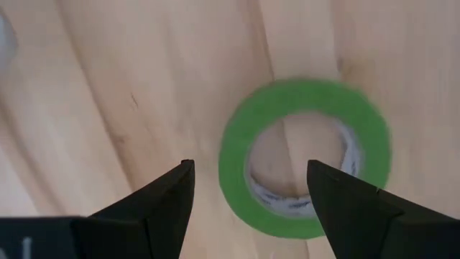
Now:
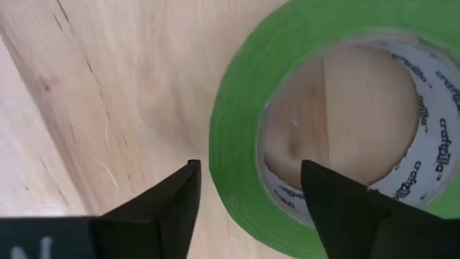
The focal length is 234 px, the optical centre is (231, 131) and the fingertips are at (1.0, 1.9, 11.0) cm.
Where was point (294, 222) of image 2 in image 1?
[271, 214]
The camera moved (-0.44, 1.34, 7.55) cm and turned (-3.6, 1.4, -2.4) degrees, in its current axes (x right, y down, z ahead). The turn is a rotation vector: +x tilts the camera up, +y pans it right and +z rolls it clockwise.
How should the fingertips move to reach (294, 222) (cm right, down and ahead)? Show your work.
Match in image 1: (271, 214)
Lens distortion: small
Without the rotation = (271, 214) rotated by (3.6, -1.4, 2.4) degrees = (261, 199)
Shift in x = 261 - 294 = -33 px
Pixels from centre = 261 - 231 = 30 px
Depth = (focal length · move right - pixels from centre · move ahead) / shift = (234 · (-0.44) - 30 · 7.55) / (-33) = (-102.96 - 226.5) / (-33) = -329.46 / (-33) = 10.0 cm
Right of the camera = (x - centre x) · depth / focal length = (294 - 231) · 10.0 / 234 = 2.7 cm
Down from the camera = (y - centre y) · depth / focal length = (222 - 131) · 10.0 / 234 = 3.9 cm
Offset = (right, down, depth) - fingertips = (2.7, 3.9, 10.0) - (1.0, 1.9, 11.0) = (1.7, 2.0, -1.0) cm
Between the fingers? maybe
